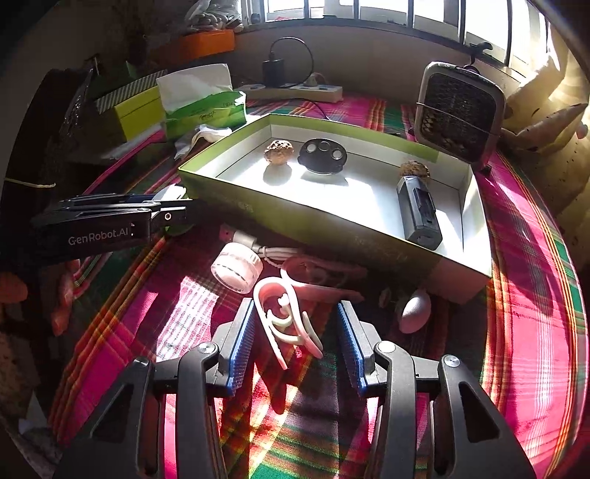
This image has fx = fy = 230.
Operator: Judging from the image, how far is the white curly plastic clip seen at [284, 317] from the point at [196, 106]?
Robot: 35.4 centimetres.
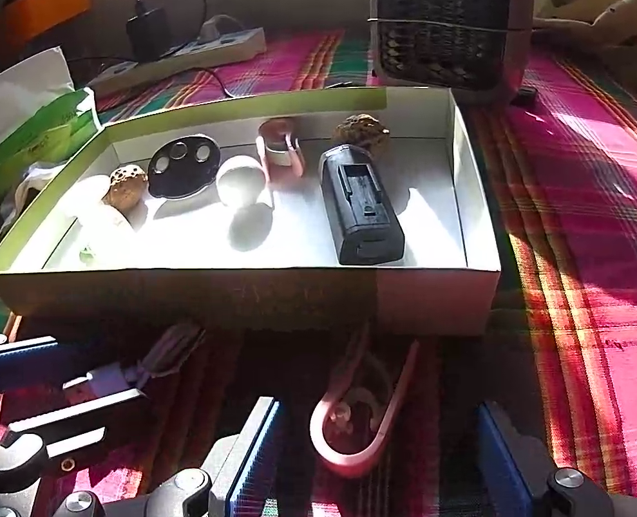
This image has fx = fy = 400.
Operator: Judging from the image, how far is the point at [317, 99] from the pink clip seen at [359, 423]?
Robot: 18.1 centimetres.
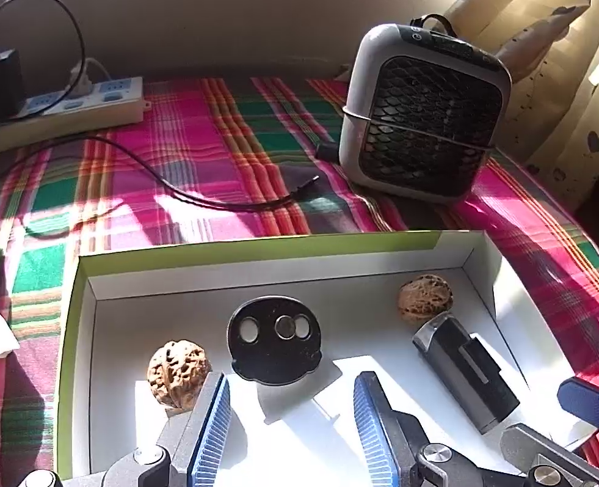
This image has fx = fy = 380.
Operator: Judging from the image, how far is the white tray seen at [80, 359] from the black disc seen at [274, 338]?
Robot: 9.0 centimetres.
